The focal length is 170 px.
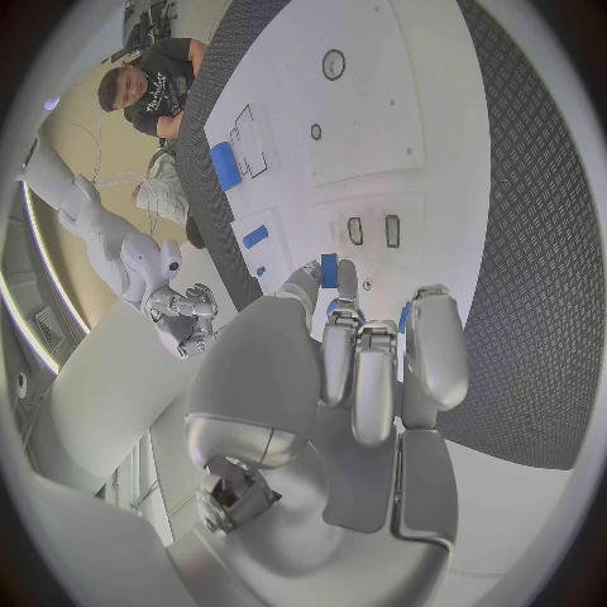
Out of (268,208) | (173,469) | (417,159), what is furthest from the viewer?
(173,469)

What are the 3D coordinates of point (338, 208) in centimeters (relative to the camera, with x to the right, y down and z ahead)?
(3.2, -7.9, 16.0)

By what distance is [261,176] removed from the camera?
211 millimetres

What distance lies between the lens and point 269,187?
21.2 centimetres

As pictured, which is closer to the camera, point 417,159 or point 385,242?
point 417,159

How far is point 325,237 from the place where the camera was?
7.52 inches

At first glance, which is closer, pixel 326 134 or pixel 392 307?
pixel 326 134

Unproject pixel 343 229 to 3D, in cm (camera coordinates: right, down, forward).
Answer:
(3.9, -6.4, 16.9)

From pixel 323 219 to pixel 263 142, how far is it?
0.332ft

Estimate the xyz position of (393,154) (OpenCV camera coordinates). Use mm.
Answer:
(65, -90, 99)

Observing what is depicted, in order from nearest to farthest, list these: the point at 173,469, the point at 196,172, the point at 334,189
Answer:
the point at 334,189
the point at 196,172
the point at 173,469

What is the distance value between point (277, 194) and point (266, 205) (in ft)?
0.11

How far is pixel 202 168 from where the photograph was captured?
1.057ft

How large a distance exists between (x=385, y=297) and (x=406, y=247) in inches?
2.09

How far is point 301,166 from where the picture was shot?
0.530 feet

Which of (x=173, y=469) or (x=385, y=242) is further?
(x=173, y=469)

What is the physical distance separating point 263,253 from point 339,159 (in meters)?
0.19

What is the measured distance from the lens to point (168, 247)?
227 millimetres

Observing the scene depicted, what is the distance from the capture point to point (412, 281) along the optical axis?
14.1cm

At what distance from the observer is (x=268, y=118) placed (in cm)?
15.1

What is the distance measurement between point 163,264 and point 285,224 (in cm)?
20.9

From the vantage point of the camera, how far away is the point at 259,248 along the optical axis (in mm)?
287

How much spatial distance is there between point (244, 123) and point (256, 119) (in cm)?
2.0
